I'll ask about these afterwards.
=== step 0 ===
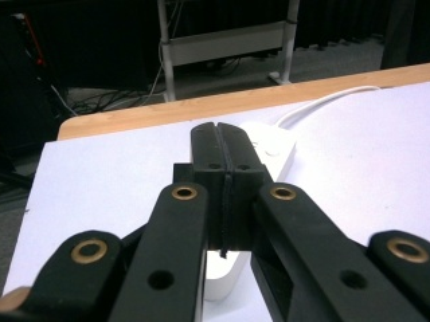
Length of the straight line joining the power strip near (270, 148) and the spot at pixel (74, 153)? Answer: approx. 24.6 centimetres
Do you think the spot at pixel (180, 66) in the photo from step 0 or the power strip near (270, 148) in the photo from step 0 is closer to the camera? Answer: the power strip near (270, 148) in the photo from step 0
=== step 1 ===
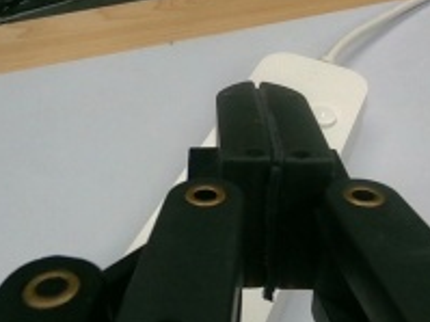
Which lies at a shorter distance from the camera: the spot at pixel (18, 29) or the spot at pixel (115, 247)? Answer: the spot at pixel (115, 247)
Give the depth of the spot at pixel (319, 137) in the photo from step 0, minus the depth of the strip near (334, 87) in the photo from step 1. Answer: 11.0 centimetres
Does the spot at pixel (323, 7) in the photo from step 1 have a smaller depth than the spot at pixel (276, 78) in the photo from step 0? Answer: yes
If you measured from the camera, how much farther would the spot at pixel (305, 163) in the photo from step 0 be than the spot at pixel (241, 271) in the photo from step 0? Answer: approx. 10.6 centimetres
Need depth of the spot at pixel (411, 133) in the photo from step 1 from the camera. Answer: approx. 28.8 centimetres
